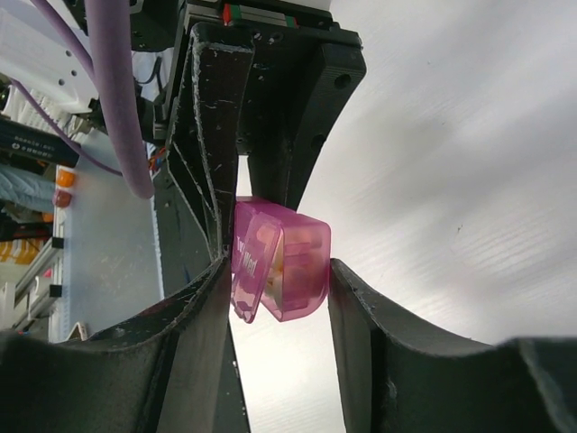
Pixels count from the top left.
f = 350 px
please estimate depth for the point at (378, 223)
The camera is 309 mm from the point at (378, 223).

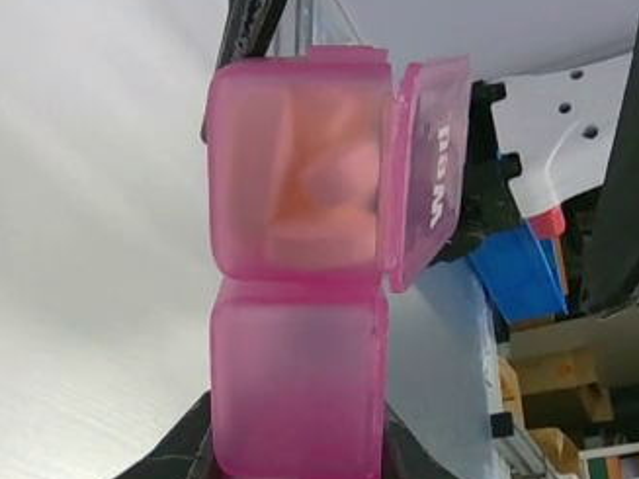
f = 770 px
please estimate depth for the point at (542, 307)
The camera is 1042 mm from the point at (542, 307).

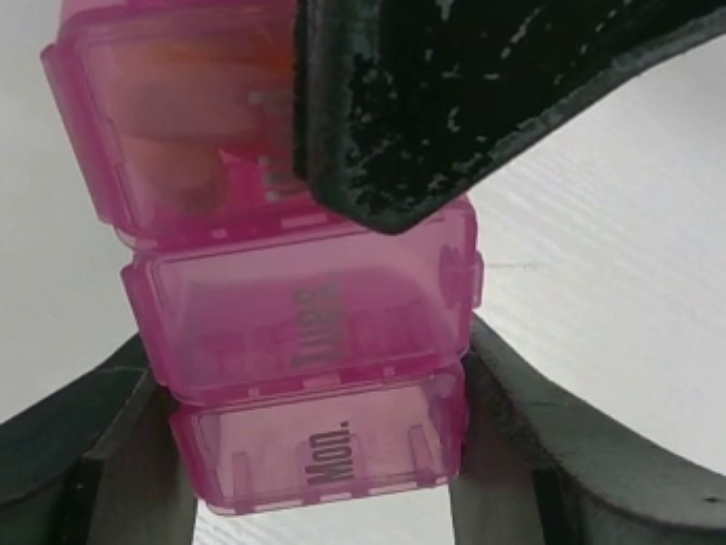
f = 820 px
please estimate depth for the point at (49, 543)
The camera is 65 mm from the point at (49, 543).

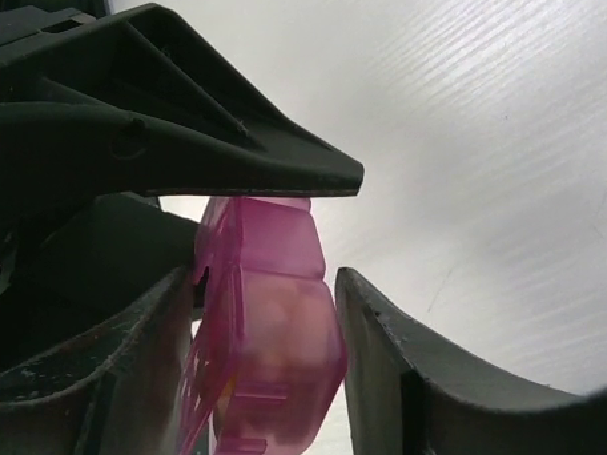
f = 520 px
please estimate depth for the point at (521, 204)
The camera is 208 mm from the point at (521, 204).

